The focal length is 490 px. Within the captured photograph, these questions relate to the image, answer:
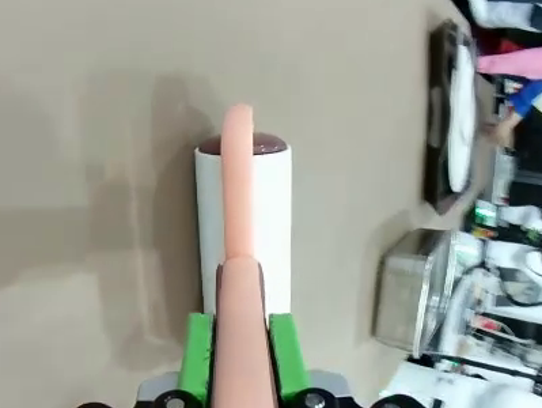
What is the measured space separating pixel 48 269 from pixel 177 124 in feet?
0.292

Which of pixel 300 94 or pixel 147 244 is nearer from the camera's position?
pixel 147 244

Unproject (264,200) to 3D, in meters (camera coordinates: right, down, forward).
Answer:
(-0.003, -0.001, 0.211)

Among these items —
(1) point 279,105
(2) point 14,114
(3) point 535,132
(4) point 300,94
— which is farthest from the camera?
(3) point 535,132

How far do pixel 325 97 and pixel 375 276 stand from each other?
247 millimetres

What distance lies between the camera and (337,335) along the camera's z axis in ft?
1.465

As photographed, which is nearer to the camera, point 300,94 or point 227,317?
point 227,317

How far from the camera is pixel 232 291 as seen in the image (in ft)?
0.512

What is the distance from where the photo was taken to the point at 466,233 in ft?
6.753

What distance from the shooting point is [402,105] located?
544mm

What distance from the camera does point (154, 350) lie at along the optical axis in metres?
0.225

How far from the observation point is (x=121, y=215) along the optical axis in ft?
0.644

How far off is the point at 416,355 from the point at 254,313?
1.389 feet

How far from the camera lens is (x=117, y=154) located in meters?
0.189

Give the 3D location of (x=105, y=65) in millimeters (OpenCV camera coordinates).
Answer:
(-63, -53, 176)

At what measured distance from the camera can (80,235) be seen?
179 mm

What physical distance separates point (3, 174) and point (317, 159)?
0.243 m

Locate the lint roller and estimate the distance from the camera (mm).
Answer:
(245,204), 175 mm
